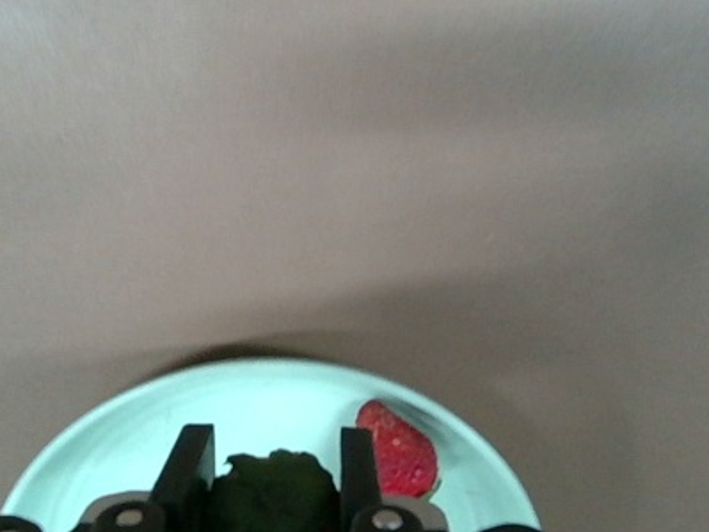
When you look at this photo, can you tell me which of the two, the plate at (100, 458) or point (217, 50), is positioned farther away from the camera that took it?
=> plate at (100, 458)
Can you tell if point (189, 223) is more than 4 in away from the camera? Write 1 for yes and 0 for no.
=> 1
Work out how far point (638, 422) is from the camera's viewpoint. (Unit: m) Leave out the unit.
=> 0.266
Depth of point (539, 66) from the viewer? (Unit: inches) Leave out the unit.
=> 8.7
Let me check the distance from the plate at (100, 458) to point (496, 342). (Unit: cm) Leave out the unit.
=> 14.7
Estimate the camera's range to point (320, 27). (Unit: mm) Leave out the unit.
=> 211
